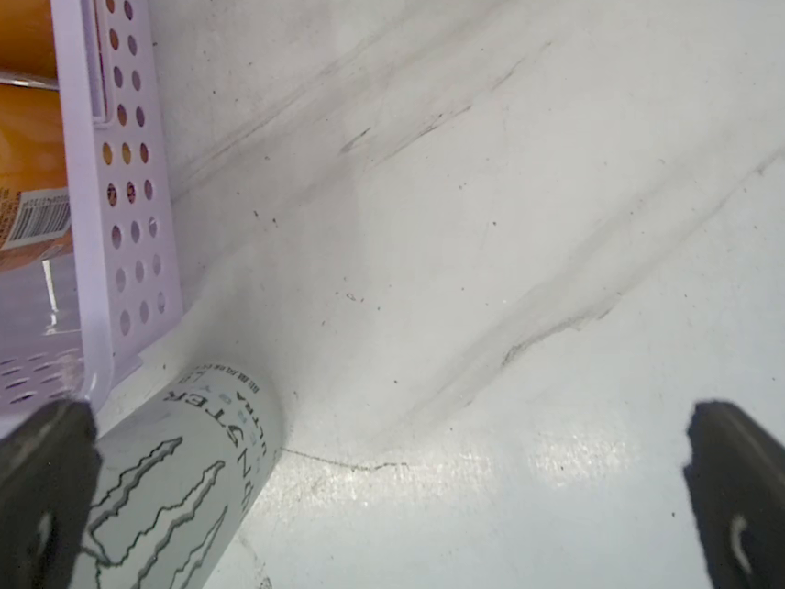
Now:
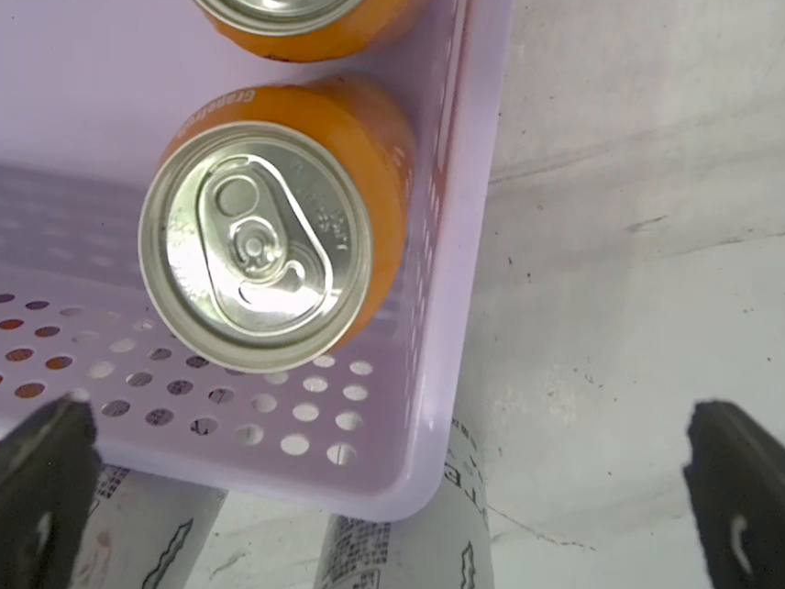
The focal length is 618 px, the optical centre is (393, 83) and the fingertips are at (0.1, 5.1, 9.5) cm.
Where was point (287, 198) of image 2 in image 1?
out of view
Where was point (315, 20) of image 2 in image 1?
out of view
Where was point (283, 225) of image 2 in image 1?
out of view
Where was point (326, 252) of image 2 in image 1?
out of view
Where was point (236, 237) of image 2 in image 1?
out of view
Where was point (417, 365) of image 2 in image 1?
[75, 270]
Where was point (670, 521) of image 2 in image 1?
[463, 409]
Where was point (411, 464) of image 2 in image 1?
[88, 366]
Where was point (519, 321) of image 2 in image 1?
[276, 264]
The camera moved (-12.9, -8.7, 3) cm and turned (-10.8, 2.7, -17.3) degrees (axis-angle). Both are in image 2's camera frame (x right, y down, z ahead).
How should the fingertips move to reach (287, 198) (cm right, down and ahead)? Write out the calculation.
In image 1: out of view, so can't triangulate
Estimated depth ~ 13.9 cm
Right of the camera ~ -2.4 cm
Down from the camera ~ 2.4 cm
From the fingertips = (right, down, depth) - fingertips = (-2.4, 2.4, 13.9) - (0.1, 5.1, 9.5) = (-2.5, -2.7, 4.4) cm
Is that point where the fingertips would close? no
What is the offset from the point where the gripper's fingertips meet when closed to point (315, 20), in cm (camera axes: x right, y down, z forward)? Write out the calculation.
In image 1: out of view, so can't triangulate
Estimated depth ~ 13.7 cm
Right of the camera = (x - centre x) * depth / focal length = (315 - 393) * 13.7 / 618 = -1.7 cm
Down from the camera = (y - centre y) * depth / focal length = (20 - 83) * 13.7 / 618 = -1.4 cm
From the fingertips = (right, down, depth) - fingertips = (-1.7, -1.4, 13.7) - (0.1, 5.1, 9.5) = (-1.8, -6.5, 4.2) cm
Is that point where the fingertips would close? no
